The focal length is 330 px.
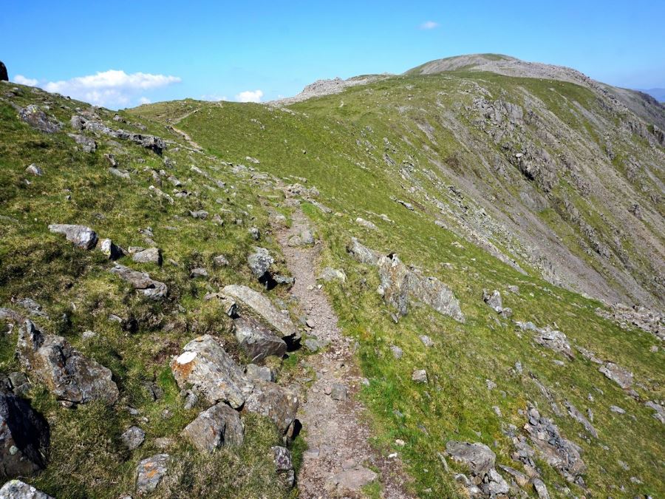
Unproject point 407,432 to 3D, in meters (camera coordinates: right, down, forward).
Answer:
(3.32, 8.07, 14.71)

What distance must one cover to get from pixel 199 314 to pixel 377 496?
34.9ft

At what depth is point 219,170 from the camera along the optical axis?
127 feet

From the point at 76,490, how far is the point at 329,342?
12.6 metres

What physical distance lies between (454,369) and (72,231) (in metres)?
22.5

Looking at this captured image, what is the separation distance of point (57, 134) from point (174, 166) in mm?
8704

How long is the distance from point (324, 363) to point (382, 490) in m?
6.85

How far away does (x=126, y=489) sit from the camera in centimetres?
903

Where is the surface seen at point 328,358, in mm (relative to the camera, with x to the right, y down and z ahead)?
(-225, 6016, 18422)

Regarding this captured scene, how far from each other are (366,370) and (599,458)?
16468 millimetres

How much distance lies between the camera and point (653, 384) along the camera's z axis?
30.4 metres

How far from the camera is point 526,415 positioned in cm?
2050

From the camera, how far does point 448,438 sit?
1600cm

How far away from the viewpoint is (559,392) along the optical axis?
2475 centimetres

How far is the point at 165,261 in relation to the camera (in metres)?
18.2

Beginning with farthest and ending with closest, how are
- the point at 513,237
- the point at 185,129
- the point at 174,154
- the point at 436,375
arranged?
the point at 513,237
the point at 185,129
the point at 174,154
the point at 436,375

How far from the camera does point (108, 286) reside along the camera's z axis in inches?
571

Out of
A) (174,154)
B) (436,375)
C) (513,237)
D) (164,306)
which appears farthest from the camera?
(513,237)

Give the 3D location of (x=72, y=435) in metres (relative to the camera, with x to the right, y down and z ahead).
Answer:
(-7.38, 5.27, 9.45)

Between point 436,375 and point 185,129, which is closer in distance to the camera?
point 436,375

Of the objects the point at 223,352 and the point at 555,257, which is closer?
the point at 223,352

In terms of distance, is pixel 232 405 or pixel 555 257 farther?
pixel 555 257

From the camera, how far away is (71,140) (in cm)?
2464
